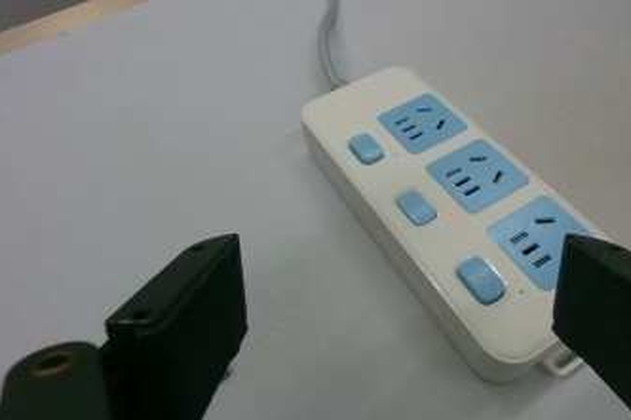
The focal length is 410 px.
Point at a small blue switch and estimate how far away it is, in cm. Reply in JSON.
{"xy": [485, 284], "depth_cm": 15.5}
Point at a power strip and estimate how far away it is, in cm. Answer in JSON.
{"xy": [468, 223], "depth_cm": 17.3}
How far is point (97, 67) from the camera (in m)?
0.307
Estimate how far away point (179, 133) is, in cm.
25.9
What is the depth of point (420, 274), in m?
0.167
